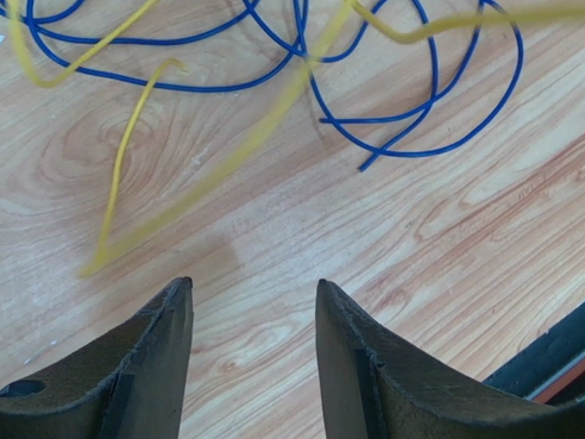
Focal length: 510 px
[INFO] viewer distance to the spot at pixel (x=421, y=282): 21.6 centimetres.
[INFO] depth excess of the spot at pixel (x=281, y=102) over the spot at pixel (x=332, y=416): 7.9 centimetres.
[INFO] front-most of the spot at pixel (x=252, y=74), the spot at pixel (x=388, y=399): The spot at pixel (x=388, y=399).
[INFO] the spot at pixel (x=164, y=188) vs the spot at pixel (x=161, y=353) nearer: The spot at pixel (x=161, y=353).
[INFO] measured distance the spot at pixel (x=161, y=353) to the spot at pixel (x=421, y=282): 14.5 centimetres.
